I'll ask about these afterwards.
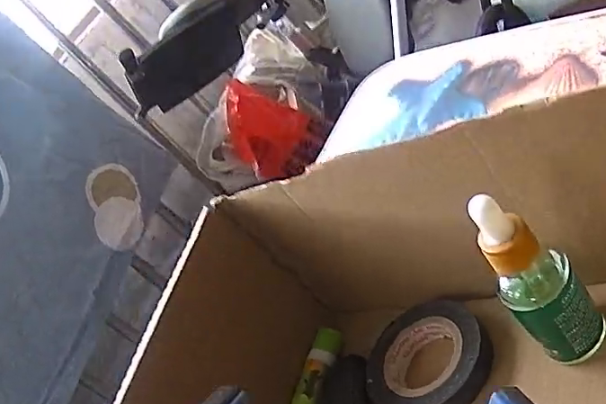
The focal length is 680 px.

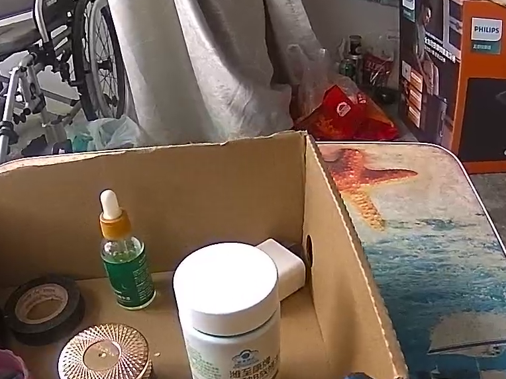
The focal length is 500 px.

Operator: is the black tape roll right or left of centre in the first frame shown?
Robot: Right.
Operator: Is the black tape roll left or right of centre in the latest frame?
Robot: Left.
